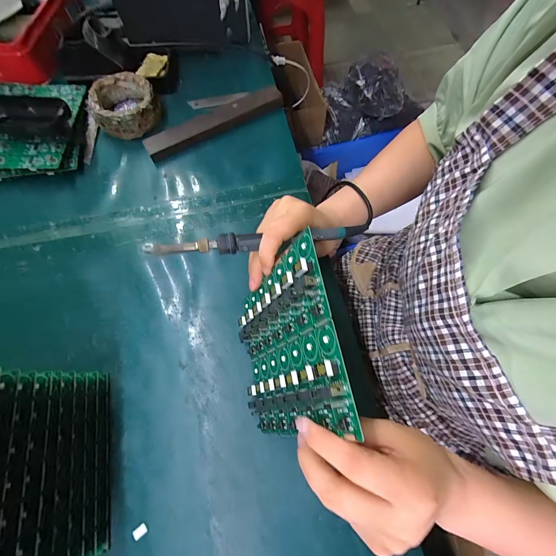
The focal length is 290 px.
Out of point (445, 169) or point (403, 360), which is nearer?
point (445, 169)

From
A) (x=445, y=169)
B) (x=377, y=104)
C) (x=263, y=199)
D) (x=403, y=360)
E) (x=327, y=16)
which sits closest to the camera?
(x=445, y=169)

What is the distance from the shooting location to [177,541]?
0.813 feet

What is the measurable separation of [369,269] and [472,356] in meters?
0.27

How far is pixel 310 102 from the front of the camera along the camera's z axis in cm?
87.6

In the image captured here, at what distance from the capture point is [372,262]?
0.45 m

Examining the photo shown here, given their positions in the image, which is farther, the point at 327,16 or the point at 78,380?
the point at 327,16

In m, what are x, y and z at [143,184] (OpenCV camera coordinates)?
(-0.180, -0.124, 0.382)

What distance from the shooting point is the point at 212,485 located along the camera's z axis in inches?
10.36

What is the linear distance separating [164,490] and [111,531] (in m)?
0.05

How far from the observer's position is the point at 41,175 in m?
0.38

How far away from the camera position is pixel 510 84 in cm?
19.7

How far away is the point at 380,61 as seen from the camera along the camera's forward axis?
93.5 centimetres

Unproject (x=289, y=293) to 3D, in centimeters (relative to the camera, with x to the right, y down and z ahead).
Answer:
(0.9, 1.1, 21.0)

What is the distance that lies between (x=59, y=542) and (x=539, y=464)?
0.33 meters

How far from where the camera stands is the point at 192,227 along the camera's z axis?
0.36 meters

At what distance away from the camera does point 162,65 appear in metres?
0.43

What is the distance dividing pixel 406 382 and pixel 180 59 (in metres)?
0.57

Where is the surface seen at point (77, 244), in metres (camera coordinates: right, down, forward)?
(-0.245, -0.041, 0.351)

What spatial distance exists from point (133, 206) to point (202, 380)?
0.783 ft

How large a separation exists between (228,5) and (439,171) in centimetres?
41.2

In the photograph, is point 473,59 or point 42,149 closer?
point 473,59

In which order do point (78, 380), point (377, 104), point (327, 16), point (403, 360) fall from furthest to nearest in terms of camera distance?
point (327, 16), point (377, 104), point (403, 360), point (78, 380)
